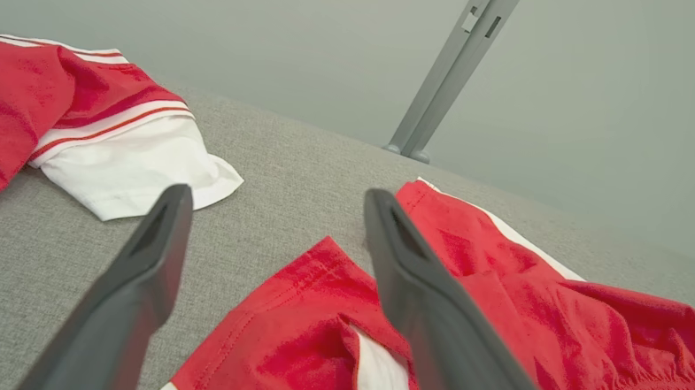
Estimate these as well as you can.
How far does the spot at (x=154, y=63) lie from the point of view of this shot? Roughly is fine. -> 57 centimeters
How far does the spot at (x=256, y=11) lie from the point of view of this shot? Roughly is fine. -> 56 centimeters
How far does the spot at (x=626, y=127) lie from the point of view of this shot? Roughly is fine. -> 76 centimeters
How far does the spot at (x=139, y=132) lie from the point of view of this shot? Roughly is fine. -> 25 centimeters
How far does the spot at (x=577, y=0) lie from the point of view of this shot? Roughly is fine. -> 64 centimeters
